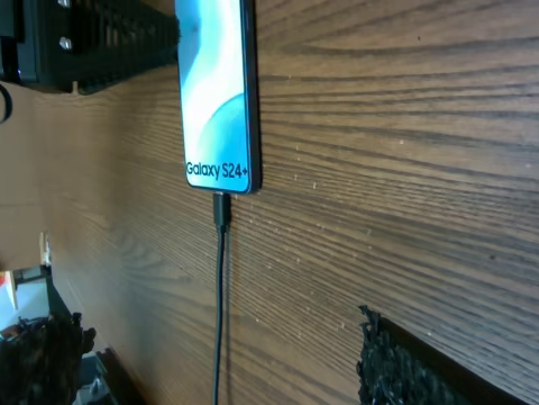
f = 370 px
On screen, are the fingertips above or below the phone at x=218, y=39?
Below
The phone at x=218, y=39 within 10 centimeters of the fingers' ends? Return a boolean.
False
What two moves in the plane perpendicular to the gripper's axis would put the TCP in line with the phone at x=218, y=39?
Left: 0.5 centimeters; up: 6.8 centimeters
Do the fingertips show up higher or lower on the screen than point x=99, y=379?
Higher
